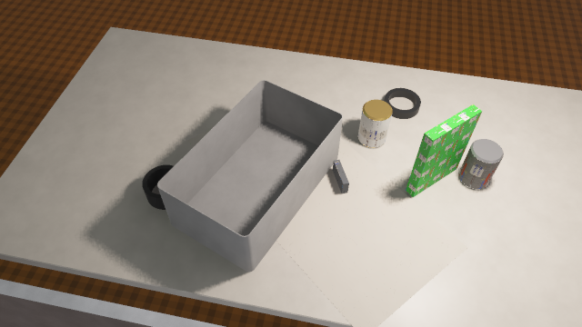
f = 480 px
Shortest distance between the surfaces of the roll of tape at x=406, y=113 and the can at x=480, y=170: 0.203 meters
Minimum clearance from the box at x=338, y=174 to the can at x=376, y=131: 0.105 meters
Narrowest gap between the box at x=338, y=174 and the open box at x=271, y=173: 0.008 meters
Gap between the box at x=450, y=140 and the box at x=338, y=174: 0.141 meters
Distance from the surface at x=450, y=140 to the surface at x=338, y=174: 0.268 meters
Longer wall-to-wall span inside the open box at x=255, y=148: 0.388 meters
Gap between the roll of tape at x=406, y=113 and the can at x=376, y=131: 0.067 meters
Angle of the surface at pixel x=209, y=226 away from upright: 0 deg
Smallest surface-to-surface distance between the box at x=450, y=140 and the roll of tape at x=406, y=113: 0.173 meters
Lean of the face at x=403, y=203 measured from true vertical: 90 deg
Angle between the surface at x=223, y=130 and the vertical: 0 deg
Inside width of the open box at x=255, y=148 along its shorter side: 0.230 meters
